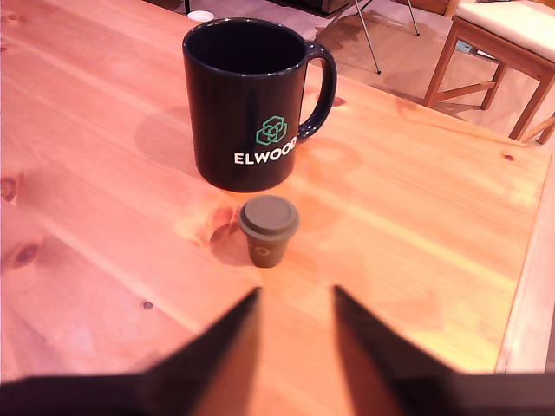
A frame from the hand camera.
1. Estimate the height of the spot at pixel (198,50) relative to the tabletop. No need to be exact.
Its height is 8 centimeters.
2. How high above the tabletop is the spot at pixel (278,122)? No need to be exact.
It's 6 centimeters up.
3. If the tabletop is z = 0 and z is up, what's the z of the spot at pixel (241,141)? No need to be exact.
It's 5 centimeters up.
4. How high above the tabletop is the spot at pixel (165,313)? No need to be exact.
Its height is 0 centimeters.
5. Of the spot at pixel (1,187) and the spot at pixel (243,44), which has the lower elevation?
The spot at pixel (1,187) is lower.
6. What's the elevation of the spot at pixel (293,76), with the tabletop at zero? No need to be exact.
It's 9 centimeters up.
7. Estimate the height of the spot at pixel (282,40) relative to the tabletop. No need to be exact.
Its height is 9 centimeters.
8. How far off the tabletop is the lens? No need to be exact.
The camera is at 21 centimeters.
